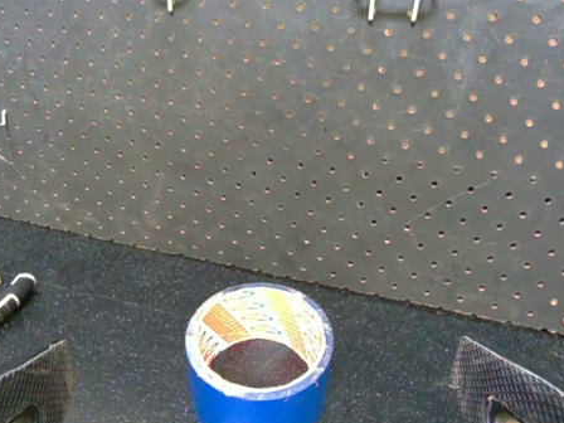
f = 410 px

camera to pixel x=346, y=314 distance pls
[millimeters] 338mm.
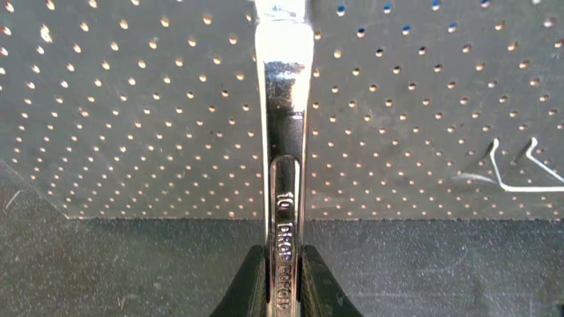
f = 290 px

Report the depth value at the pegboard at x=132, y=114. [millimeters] 225mm.
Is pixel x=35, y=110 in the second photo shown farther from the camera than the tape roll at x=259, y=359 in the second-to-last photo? No.
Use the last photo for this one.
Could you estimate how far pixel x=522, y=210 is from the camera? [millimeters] 290mm.
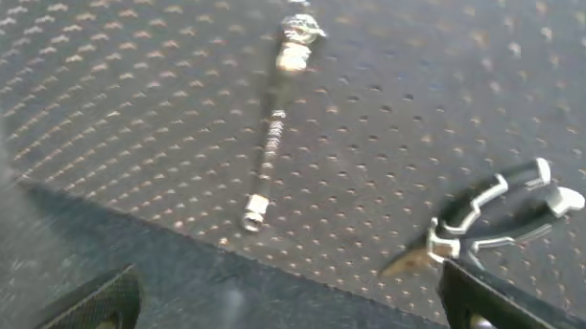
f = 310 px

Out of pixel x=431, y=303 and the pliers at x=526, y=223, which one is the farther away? Pixel x=431, y=303.
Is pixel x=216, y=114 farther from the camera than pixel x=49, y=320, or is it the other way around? Pixel x=216, y=114.
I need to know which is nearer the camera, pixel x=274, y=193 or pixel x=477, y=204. Pixel x=477, y=204.
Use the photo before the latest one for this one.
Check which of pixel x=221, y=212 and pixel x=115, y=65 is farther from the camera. Pixel x=221, y=212.
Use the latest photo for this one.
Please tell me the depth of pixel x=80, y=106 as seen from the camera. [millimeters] 294mm.
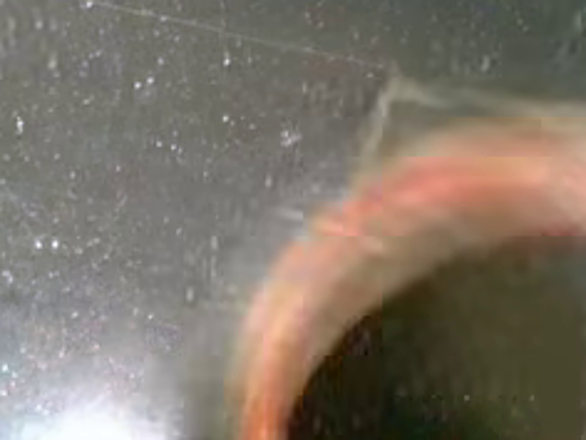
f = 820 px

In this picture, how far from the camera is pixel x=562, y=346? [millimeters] 138mm.
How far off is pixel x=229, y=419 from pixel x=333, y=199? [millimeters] 42mm.
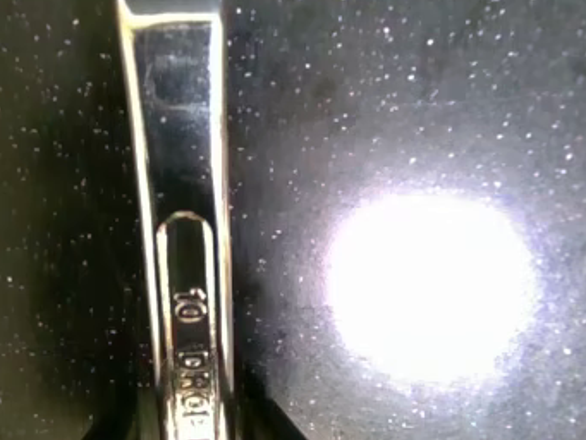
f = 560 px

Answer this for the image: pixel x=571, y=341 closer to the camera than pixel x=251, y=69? No.
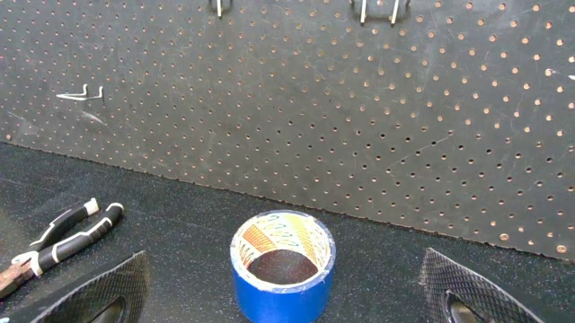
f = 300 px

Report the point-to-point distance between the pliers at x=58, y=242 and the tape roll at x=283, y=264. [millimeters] 222mm.
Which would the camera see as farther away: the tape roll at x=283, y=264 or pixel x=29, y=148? Pixel x=29, y=148.
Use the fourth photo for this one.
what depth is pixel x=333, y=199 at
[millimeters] 144mm.
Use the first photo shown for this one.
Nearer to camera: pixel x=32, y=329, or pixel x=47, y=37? Pixel x=32, y=329.
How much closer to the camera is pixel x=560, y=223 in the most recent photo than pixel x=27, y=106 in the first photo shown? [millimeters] 85mm.
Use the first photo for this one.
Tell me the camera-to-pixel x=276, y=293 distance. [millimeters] 256mm.
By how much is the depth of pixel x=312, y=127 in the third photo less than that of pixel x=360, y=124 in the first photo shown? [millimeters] 55mm.
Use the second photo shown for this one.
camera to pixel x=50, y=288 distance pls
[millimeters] 305mm.
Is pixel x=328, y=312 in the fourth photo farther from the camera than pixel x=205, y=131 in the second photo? No.
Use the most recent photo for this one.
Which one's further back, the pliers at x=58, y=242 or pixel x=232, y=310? The pliers at x=58, y=242.
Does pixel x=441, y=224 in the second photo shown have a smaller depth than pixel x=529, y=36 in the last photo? No.
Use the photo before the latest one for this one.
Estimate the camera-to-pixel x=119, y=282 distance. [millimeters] 84mm.
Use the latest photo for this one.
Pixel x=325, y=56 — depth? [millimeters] 309mm.
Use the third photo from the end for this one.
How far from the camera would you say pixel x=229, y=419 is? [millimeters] 141mm.
